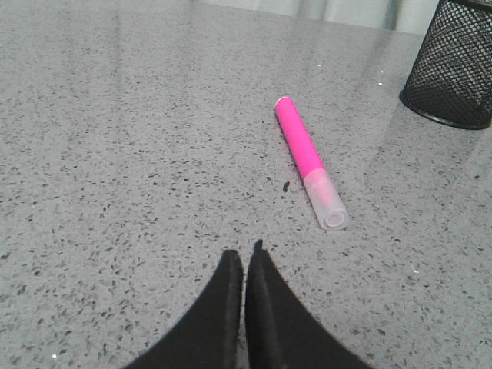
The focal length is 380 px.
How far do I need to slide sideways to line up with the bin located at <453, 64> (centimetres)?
17.3 centimetres right

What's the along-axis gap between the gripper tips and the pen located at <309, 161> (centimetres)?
11.6 centimetres

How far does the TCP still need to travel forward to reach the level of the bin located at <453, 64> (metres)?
0.223 metres

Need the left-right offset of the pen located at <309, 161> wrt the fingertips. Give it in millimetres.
40 millimetres right

